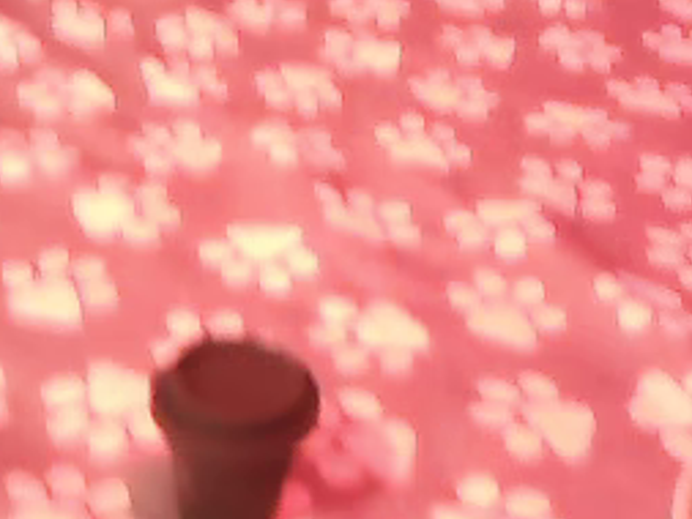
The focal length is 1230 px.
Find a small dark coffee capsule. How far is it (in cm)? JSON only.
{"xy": [233, 443], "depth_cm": 24.8}
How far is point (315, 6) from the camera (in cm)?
51.2
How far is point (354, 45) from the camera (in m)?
0.486
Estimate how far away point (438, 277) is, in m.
0.365
